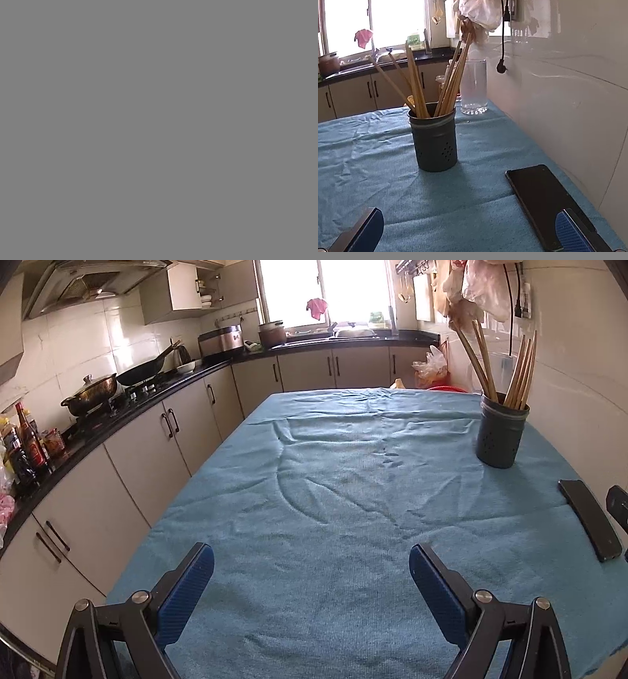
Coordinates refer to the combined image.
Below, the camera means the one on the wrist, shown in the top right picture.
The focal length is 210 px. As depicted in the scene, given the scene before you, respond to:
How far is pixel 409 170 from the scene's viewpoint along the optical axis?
353 mm

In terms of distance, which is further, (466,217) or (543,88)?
(543,88)

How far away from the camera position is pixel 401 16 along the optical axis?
5.944ft

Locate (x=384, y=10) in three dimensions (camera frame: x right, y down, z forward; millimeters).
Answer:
(-866, -1183, 1749)

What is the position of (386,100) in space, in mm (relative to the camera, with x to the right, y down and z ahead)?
(-662, -205, 1511)

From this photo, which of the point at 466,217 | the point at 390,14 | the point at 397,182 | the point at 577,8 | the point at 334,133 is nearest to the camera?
the point at 466,217

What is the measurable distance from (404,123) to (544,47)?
43.9cm

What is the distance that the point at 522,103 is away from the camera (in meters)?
0.714

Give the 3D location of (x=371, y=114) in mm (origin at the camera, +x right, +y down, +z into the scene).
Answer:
(-326, -43, 626)

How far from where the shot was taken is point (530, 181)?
30.2 cm

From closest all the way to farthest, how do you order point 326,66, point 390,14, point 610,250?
point 610,250 < point 326,66 < point 390,14

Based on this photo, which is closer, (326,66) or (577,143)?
(577,143)

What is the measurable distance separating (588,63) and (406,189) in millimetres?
427

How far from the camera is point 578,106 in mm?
438

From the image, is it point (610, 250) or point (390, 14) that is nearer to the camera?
point (610, 250)

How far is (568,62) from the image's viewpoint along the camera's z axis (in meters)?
0.445

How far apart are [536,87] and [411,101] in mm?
399

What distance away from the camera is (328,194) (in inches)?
11.29

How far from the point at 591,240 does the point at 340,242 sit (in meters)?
0.108

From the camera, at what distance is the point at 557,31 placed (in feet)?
1.502

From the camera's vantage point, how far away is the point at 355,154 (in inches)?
16.07

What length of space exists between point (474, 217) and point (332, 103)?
1.612 metres

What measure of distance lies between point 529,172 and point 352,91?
1521 millimetres
